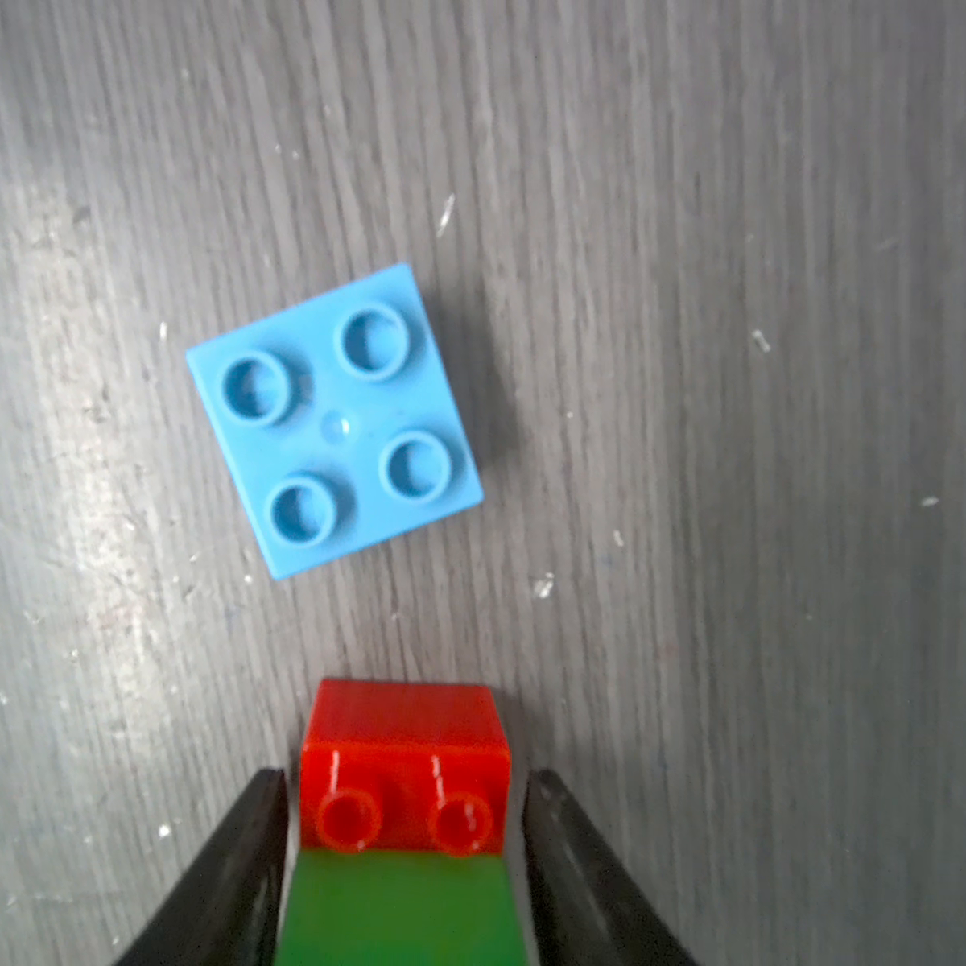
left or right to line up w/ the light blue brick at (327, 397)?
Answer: Should be left.
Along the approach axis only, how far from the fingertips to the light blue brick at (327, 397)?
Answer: About 0.7 cm, forward only.
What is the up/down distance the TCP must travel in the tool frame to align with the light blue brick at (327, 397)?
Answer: Roughly 6.5 cm up.
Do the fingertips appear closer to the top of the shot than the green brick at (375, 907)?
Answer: Yes.
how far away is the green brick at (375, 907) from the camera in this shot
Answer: 7.2 cm.
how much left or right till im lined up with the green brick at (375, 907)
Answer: Maybe 0.7 cm to the left.
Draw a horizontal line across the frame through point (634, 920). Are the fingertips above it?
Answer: Yes.
